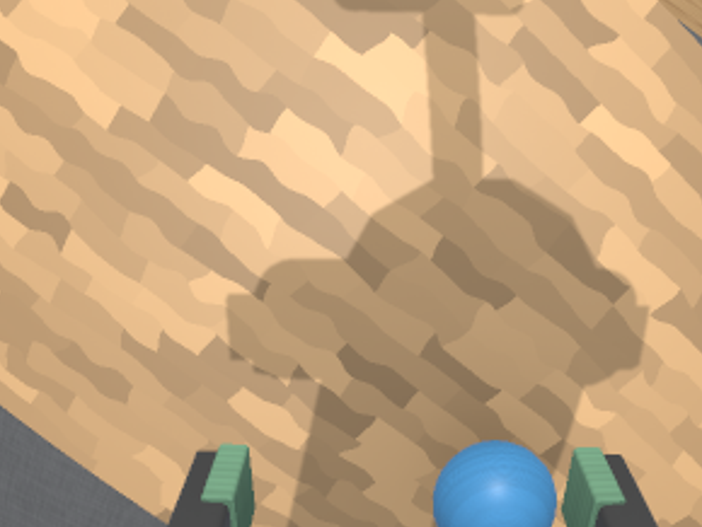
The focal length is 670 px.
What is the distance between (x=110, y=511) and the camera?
0.252 meters

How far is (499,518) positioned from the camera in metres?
0.192

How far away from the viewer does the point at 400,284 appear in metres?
0.216

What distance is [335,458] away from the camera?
0.237 m

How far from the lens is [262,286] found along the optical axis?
0.219 m

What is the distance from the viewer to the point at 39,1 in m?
0.196

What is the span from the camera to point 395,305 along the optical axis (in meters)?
0.218

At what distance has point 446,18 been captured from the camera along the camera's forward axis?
0.191 metres

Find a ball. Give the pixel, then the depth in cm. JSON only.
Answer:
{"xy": [495, 501], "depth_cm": 19.4}
